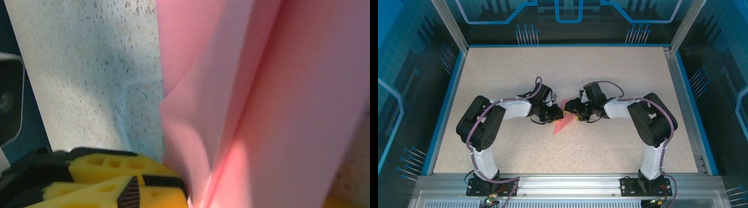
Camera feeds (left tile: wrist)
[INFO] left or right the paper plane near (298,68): right
